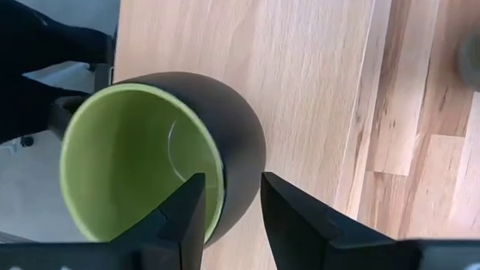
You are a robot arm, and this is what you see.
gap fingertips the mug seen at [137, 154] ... 3.0 inches
